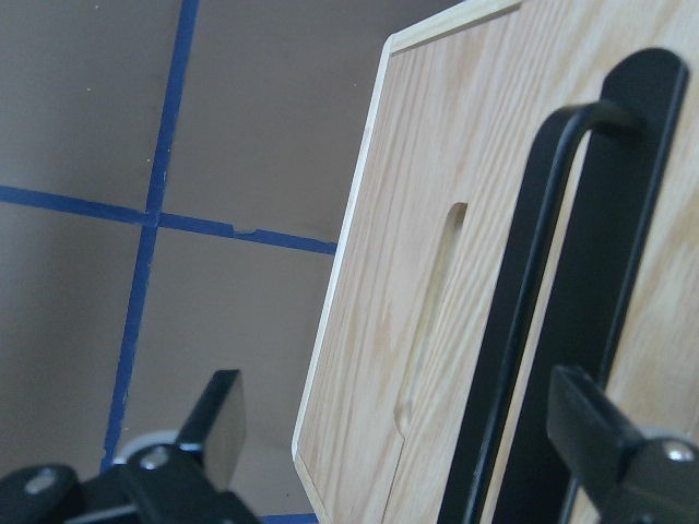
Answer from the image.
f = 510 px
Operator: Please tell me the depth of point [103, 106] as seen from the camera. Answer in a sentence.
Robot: Relative to the camera, point [103, 106] sits at a depth of 30.8 cm.
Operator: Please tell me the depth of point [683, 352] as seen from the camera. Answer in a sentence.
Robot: Relative to the camera, point [683, 352] sits at a depth of 13.3 cm.
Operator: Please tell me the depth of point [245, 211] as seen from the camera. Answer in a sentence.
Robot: Relative to the camera, point [245, 211] sits at a depth of 35.1 cm.
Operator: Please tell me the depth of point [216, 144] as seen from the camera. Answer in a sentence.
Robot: Relative to the camera, point [216, 144] sits at a depth of 33.6 cm.
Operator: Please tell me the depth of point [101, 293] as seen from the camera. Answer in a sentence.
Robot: Relative to the camera, point [101, 293] sits at a depth of 33.1 cm.
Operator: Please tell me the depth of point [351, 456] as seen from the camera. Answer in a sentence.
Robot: Relative to the camera, point [351, 456] sits at a depth of 30.2 cm.
